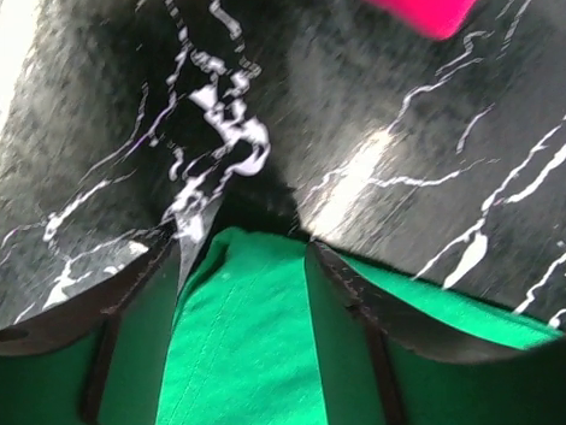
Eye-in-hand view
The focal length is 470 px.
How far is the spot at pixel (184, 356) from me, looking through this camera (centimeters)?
I'd estimate 17.3 cm.

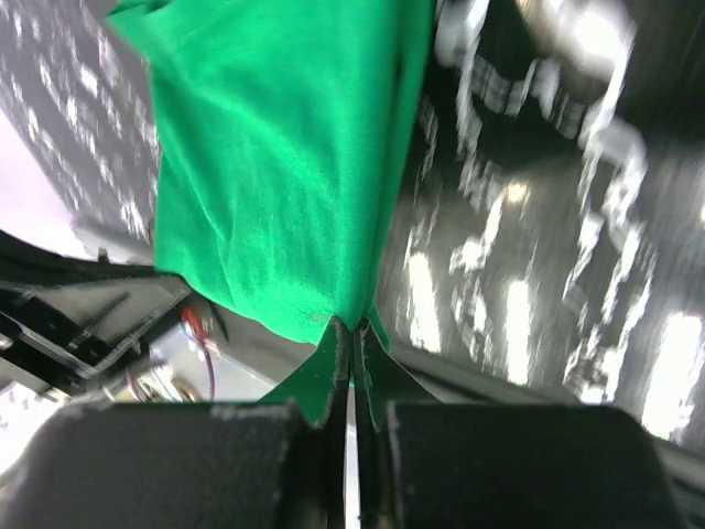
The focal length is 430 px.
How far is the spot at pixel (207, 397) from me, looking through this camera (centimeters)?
I'd estimate 77.0 cm.

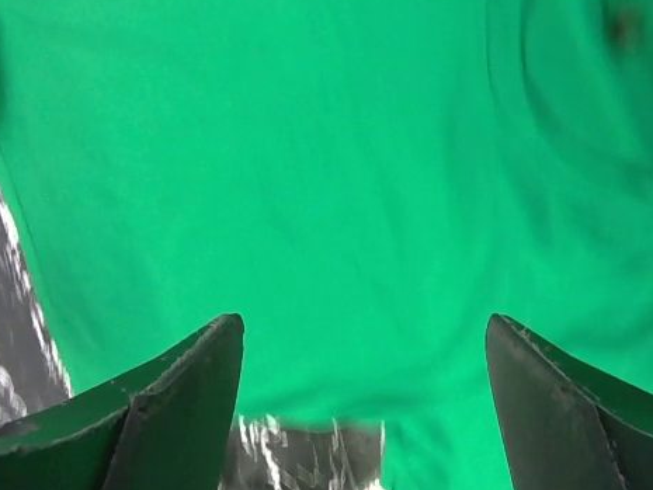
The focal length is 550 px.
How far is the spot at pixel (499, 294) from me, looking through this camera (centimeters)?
I'd estimate 31.9 cm.

